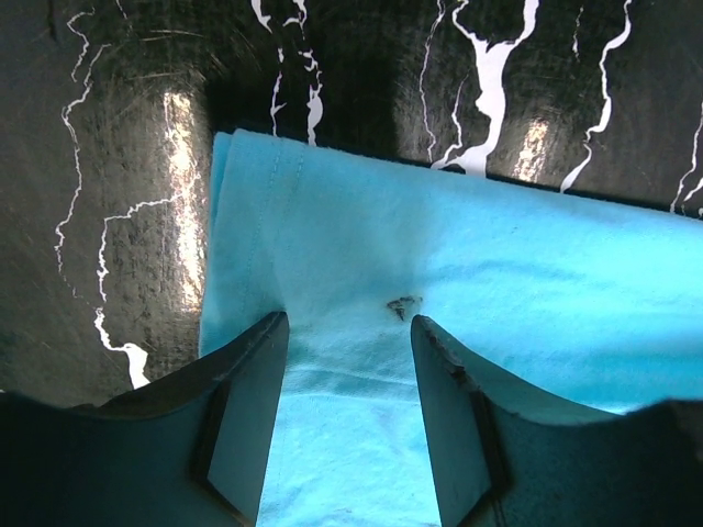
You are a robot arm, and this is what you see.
[request] what is distance between the cyan cloth at (461, 276) and the spot at pixel (270, 307)
In centimetres, please.
[reply] It's about 6.8cm.
[request] Guess how far the cyan cloth at (461, 276) is from the lens. In centimetres, please.
[reply] Roughly 15.2cm from the viewpoint.
[request] How far into the scene is the spot at pixel (270, 307), counting from the camera in centimetres?
[reply] Roughly 14.7cm.
[request] So how far away from us is the spot at pixel (215, 92) in this picture in centimetres?
[reply] It's 11.4cm away.
